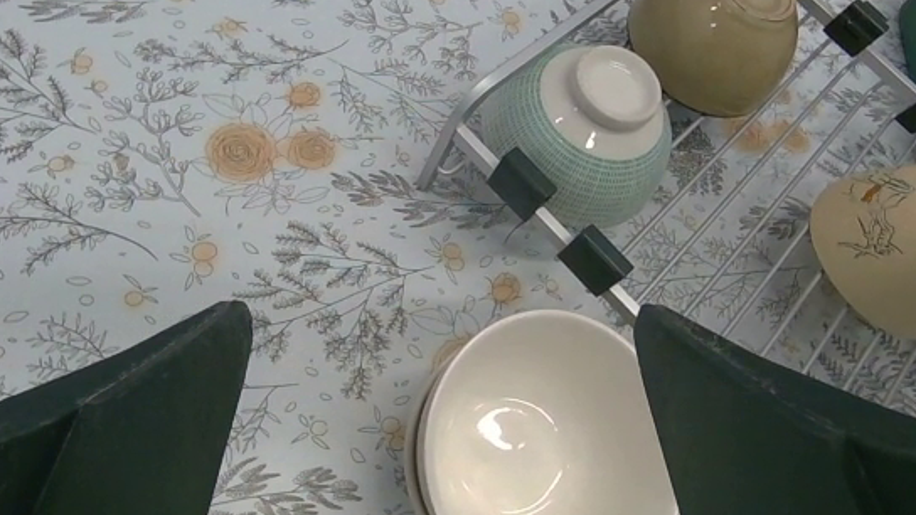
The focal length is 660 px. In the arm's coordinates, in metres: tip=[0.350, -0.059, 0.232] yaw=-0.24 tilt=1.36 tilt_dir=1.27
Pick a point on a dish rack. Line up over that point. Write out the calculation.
Dish rack: pixel (777, 308)
Going straight down, the gripper lands at: (338, 459)
Offset right in the image ≈ 0.277 m
Offset up in the image ≈ 0.105 m
Image right, in the arm's axes = (cos(yaw), sin(yaw)) = (cos(-0.24), sin(-0.24)) = (0.971, -0.238)
Image up, in the arm's axes = (-sin(yaw), cos(yaw)) = (0.238, 0.971)
Move = offset right × image right + offset up × image up = 0.277 × (0.971, -0.238) + 0.105 × (0.238, 0.971) = (0.294, 0.036) m
New position = tip + move = (0.350, -0.059) + (0.294, 0.036) = (0.644, -0.023) m
Length of the move = √(0.294² + 0.036²) = 0.296 m
Lined up before moving (within 0.02 m)? 0.296 ≥ 0.02, so no
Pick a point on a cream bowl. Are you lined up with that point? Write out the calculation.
Cream bowl: pixel (549, 495)
Going straight down, the gripper lands at: (338, 459)
Offset right in the image ≈ 0.099 m
Offset up in the image ≈ -0.018 m
Image right, in the arm's axes = (cos(yaw), sin(yaw)) = (cos(-0.24), sin(-0.24)) = (0.971, -0.238)
Image up, in the arm's axes = (-sin(yaw), cos(yaw)) = (0.238, 0.971)
Move = offset right × image right + offset up × image up = 0.099 × (0.971, -0.238) + (-0.018) × (0.238, 0.971) = (0.092, -0.041) m
New position = tip + move = (0.350, -0.059) + (0.092, -0.041) = (0.442, -0.100) m
Length of the move = √(0.092² + (-0.041)²) = 0.101 m
Lined up (within 0.02 m)? 0.101 ≥ 0.02, so no
